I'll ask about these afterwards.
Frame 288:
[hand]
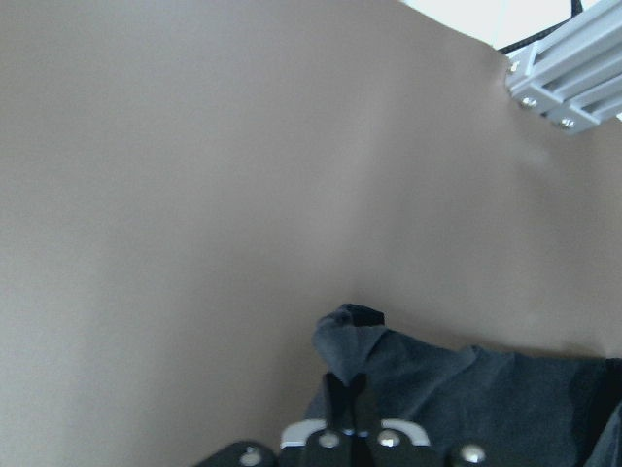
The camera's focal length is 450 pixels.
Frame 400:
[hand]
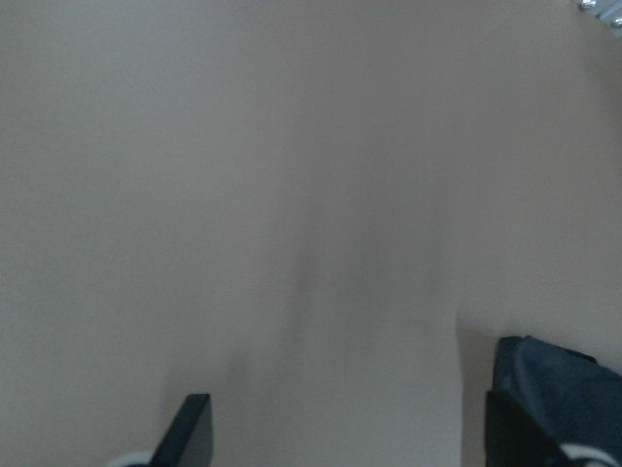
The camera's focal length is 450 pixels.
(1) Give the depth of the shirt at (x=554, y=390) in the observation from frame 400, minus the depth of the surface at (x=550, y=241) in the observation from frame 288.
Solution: -7 cm
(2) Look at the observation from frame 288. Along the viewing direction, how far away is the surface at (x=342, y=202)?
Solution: roughly 27 cm
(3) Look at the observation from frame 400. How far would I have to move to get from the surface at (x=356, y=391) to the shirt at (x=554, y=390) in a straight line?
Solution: roughly 11 cm
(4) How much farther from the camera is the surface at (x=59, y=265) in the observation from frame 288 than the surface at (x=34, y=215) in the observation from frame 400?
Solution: 5 cm
